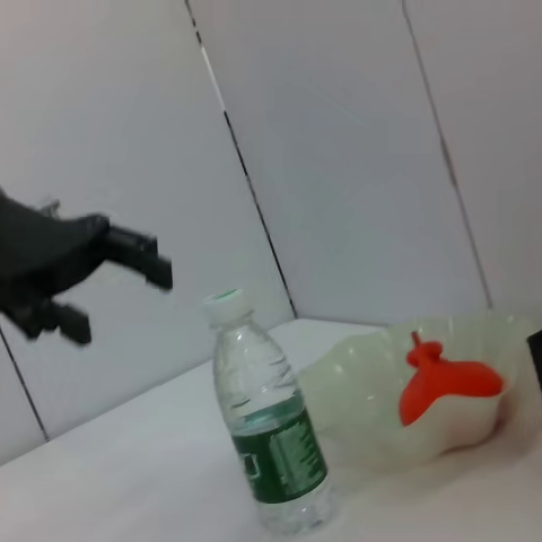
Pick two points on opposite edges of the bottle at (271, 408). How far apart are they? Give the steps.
Real size ~ 5.9 cm
Edges: (226, 424), (303, 398)
Apparent size = sqrt((303 - 226)**2 + (424 - 398)**2) = 81 px
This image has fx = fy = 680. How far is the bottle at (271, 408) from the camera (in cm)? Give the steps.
Depth = focal length * real size / apparent size = 680 * 5.9 / 81 = 49.5 cm
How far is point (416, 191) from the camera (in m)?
0.721
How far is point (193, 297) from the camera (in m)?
0.995
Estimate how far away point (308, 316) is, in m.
1.033
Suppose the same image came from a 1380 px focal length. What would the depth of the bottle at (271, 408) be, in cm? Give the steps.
Depth = focal length * real size / apparent size = 1380 * 5.9 / 81 = 100.5 cm
